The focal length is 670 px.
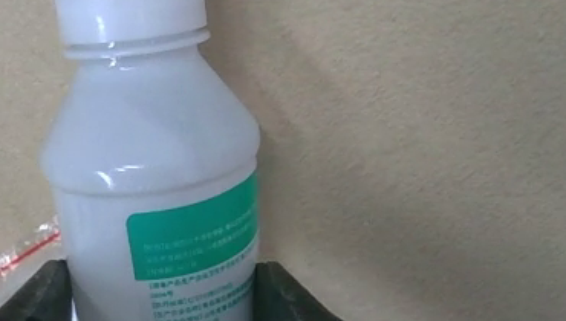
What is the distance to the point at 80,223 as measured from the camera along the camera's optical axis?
0.404 feet

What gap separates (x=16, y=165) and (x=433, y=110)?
0.106 meters

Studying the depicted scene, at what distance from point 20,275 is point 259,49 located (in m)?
0.097

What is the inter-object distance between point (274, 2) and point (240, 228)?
51 mm

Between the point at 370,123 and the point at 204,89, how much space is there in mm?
45

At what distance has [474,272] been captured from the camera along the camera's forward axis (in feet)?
0.532

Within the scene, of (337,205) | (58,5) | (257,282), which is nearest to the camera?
(58,5)

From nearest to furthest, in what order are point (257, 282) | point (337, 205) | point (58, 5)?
point (58, 5) < point (257, 282) < point (337, 205)

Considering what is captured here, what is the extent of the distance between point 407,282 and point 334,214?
0.080ft

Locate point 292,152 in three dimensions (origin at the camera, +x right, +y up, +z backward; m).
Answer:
(0.002, 0.002, -0.159)

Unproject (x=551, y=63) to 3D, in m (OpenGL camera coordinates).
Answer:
(0.053, 0.019, -0.145)

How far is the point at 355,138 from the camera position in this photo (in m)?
0.156

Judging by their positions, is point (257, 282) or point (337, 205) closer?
point (257, 282)

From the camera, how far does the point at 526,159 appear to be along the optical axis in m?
0.152

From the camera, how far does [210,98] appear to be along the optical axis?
0.126 meters

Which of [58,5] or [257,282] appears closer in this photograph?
[58,5]

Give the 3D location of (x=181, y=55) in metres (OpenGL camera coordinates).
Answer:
(-0.019, 0.020, -0.124)

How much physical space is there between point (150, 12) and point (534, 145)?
0.086m

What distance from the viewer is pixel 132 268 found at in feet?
0.403

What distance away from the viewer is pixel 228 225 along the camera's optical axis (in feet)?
0.421

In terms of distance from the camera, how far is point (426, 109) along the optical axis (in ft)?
0.497

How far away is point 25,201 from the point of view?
175 mm
